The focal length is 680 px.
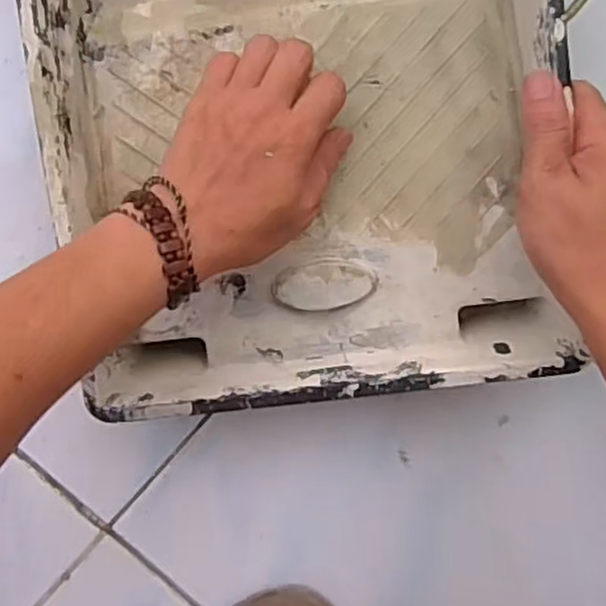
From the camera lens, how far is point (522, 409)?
454 mm

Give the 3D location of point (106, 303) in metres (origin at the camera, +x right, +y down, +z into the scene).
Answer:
(-0.084, -0.002, 0.292)

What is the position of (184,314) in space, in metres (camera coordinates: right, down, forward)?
(-0.070, 0.004, 0.407)

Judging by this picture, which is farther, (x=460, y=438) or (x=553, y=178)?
(x=460, y=438)

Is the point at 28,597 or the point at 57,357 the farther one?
the point at 28,597

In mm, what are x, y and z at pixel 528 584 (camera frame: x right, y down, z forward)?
(146, 177, 487)

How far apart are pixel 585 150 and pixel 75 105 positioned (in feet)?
0.90

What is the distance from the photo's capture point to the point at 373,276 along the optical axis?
0.39 meters

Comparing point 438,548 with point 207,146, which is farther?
point 438,548

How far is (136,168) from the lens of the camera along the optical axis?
0.39 meters

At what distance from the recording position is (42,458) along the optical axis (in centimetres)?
47.9

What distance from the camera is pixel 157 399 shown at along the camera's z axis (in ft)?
1.29

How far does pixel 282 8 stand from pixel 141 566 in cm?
38.1

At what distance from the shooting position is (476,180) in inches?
15.21

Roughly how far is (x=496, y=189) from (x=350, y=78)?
10.6cm

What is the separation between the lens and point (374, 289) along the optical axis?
15.64 inches

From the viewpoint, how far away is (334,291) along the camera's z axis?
392mm

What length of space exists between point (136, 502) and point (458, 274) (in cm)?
26.3

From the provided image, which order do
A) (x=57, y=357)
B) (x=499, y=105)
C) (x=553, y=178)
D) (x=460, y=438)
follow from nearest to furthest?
(x=57, y=357) < (x=553, y=178) < (x=499, y=105) < (x=460, y=438)

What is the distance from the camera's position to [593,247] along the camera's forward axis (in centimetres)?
31.4

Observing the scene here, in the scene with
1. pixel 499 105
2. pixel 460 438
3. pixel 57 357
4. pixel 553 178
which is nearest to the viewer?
pixel 57 357

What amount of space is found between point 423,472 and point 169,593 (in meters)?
0.19
